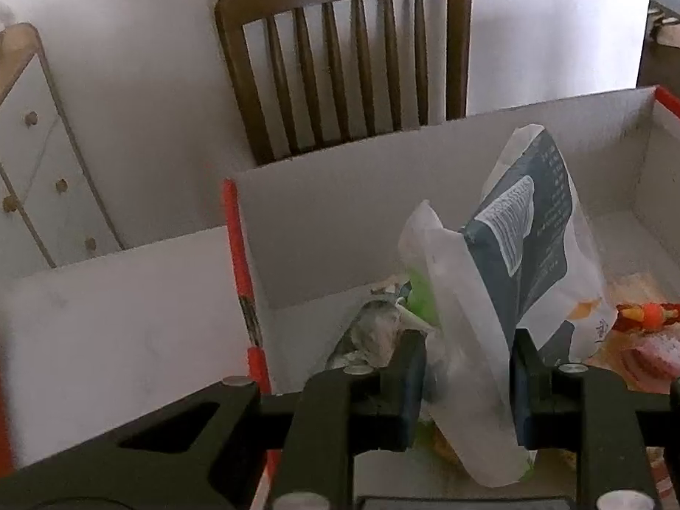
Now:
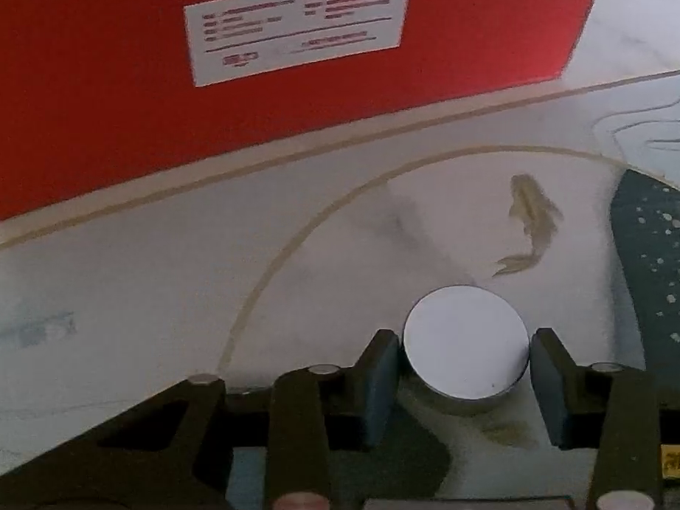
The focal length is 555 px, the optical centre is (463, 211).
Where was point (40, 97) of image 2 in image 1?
out of view
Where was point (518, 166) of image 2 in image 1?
out of view
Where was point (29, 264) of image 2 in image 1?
out of view
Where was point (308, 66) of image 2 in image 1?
hidden
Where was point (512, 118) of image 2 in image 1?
out of view
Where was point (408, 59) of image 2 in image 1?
out of view
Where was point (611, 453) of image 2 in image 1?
on the gripper
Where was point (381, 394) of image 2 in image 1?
on the gripper
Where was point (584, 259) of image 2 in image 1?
out of view
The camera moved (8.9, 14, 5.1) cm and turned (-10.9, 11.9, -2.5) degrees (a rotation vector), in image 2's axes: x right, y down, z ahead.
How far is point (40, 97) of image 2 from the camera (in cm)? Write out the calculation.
In image 1: out of view, so can't triangulate
Estimated depth: about 14.1 cm
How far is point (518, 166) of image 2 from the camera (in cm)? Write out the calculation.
In image 1: out of view, so can't triangulate
Estimated depth: about 23.7 cm
